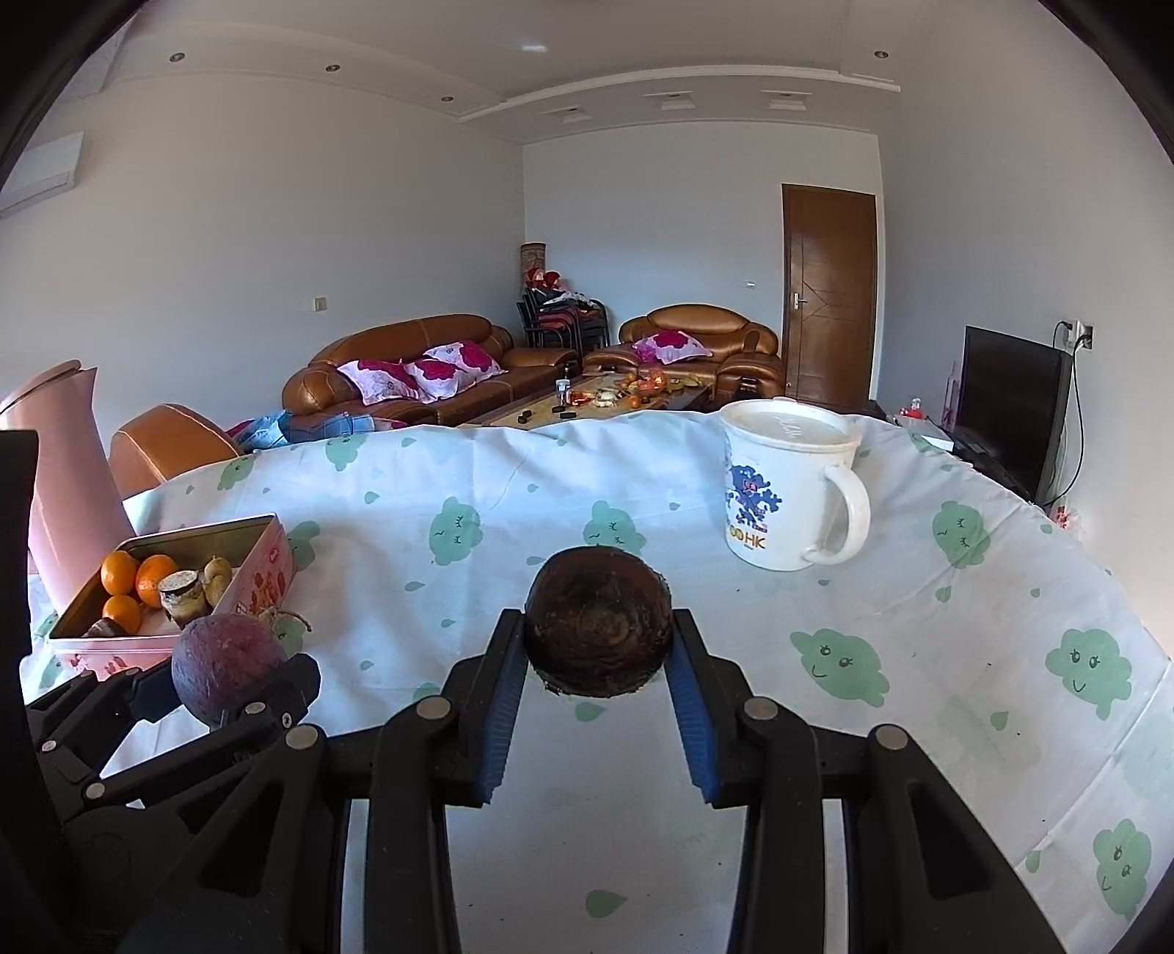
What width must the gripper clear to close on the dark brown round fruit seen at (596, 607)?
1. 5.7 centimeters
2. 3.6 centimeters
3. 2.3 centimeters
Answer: 2.
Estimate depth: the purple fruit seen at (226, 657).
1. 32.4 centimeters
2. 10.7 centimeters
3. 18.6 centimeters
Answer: 2.
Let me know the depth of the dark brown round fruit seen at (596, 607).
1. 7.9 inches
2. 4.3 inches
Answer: 2.
